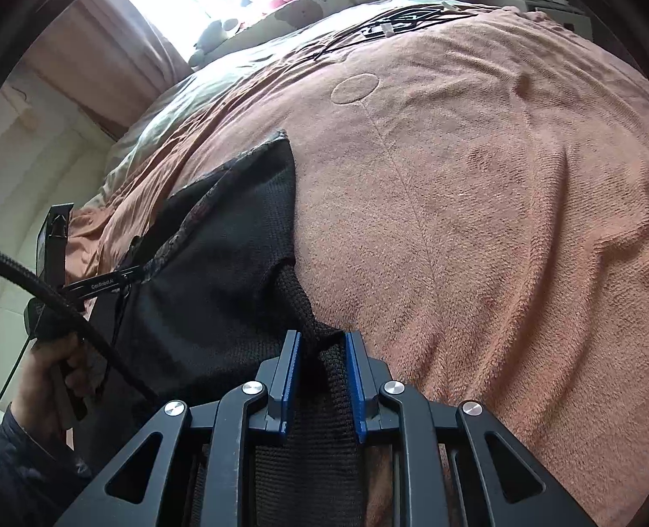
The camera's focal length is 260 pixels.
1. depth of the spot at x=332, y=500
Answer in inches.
3.3
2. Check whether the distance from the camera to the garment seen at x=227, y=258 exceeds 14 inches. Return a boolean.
false
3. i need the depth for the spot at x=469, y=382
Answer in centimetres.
9.0
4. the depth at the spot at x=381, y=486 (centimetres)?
8.6
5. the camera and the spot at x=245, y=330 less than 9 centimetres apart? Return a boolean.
false
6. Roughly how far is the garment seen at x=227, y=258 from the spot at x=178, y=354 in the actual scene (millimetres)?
84
